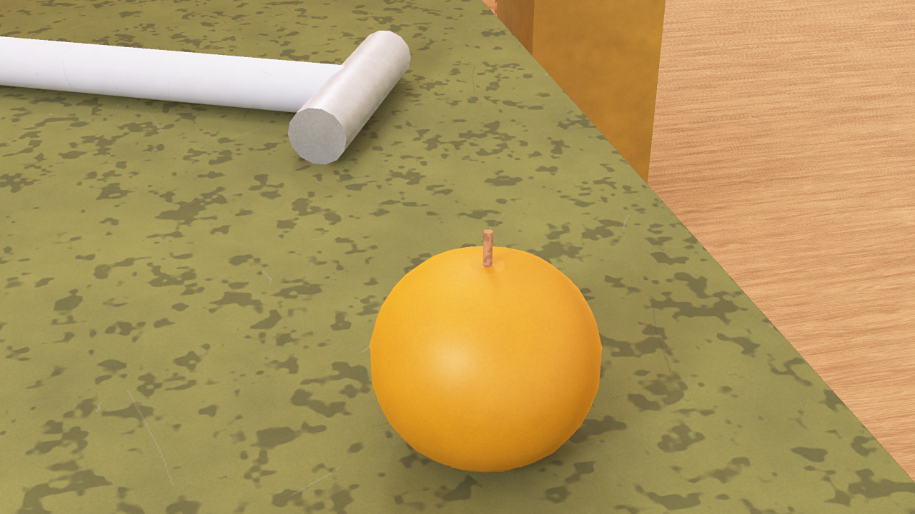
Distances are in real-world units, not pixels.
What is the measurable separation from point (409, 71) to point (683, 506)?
351mm

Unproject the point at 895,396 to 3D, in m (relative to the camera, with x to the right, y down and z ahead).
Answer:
(0.615, 0.196, 1.560)

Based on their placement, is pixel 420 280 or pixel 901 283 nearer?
pixel 420 280

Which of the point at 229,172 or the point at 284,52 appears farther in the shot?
the point at 284,52

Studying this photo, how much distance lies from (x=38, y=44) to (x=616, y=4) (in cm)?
124.7

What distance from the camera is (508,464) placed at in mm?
294

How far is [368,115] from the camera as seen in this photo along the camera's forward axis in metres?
0.52

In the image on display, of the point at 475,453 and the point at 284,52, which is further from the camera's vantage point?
the point at 284,52

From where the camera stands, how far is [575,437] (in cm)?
32.7

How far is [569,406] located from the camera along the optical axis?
0.29m

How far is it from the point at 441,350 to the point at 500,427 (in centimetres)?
2.5

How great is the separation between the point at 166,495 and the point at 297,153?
0.22 meters

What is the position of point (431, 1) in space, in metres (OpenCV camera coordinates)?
(-0.017, -0.163, 0.710)

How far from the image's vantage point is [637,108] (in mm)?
1779

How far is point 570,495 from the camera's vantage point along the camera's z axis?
0.999ft

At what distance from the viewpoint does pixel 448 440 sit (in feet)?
0.94

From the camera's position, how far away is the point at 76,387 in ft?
1.14
